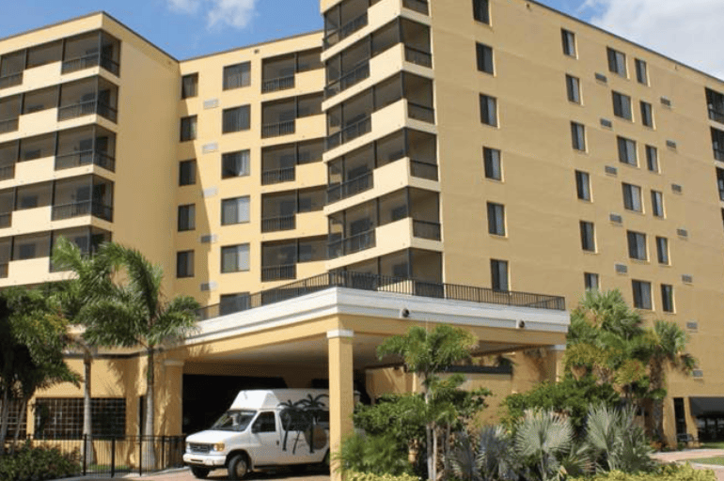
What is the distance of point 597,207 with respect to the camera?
42031 millimetres

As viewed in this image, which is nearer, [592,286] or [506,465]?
[506,465]

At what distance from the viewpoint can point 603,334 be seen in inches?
1459

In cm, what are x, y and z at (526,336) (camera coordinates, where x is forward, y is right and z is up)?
(2878, 530, -311)

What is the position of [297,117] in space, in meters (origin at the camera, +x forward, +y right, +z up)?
(45.11, -3.33, 6.35)

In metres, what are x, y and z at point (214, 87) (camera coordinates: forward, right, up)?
(47.03, -7.98, 8.29)

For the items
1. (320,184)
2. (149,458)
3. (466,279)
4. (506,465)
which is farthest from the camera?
(320,184)

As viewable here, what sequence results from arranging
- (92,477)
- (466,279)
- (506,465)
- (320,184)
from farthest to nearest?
1. (320,184)
2. (466,279)
3. (92,477)
4. (506,465)

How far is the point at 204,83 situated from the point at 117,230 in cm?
1067

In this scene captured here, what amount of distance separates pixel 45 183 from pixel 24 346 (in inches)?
807

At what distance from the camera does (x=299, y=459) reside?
2622cm

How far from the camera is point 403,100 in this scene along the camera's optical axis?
1399 inches

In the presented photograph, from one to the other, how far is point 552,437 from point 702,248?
3208 cm

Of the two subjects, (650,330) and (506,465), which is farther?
(650,330)

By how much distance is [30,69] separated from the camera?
143 feet

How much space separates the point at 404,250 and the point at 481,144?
6.47m

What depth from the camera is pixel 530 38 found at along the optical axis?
137 ft

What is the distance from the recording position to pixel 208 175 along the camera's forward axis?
45969 millimetres

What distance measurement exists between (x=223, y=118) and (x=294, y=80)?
14.5ft

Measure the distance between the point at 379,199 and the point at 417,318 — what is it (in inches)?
464

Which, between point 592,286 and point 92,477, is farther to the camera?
point 592,286

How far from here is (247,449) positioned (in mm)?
25150

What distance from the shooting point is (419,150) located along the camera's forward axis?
36.7 m
